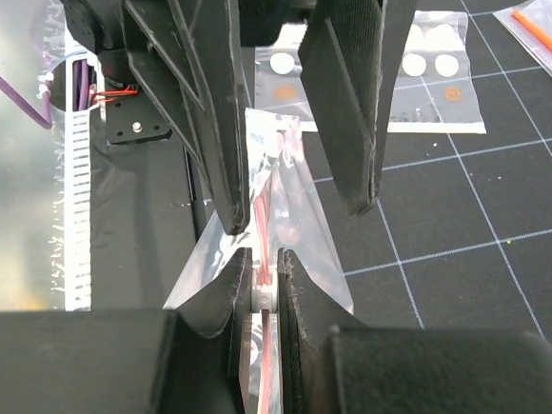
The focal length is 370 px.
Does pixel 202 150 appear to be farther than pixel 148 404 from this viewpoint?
Yes

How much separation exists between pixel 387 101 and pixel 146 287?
0.298 meters

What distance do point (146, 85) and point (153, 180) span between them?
271 mm

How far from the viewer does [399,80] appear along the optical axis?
455mm

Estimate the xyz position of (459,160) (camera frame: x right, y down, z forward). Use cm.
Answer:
(20.4, -5.2, 41.5)

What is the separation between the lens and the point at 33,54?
452mm

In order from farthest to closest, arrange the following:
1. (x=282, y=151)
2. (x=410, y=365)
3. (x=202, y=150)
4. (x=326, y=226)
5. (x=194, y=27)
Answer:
(x=282, y=151) > (x=326, y=226) > (x=202, y=150) > (x=194, y=27) > (x=410, y=365)

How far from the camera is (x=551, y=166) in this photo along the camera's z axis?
416 mm

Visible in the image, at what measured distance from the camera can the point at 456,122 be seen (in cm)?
43.5

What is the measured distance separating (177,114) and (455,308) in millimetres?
327

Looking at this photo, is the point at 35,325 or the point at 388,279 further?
the point at 388,279

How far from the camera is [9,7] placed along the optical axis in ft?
1.579

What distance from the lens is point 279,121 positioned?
0.423 m

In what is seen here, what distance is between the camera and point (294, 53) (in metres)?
0.463

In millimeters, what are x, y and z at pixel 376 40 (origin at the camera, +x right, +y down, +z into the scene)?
(29, -48, 108)

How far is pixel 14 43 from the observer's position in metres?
0.458

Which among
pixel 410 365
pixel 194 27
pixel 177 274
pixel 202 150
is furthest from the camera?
pixel 177 274

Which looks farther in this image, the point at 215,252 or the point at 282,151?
the point at 282,151

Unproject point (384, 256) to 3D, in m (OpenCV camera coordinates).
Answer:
(0.107, 0.049, 0.369)

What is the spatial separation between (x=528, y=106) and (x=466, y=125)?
88mm

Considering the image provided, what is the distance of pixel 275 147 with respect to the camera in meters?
0.407

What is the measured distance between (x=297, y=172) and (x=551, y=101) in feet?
1.085
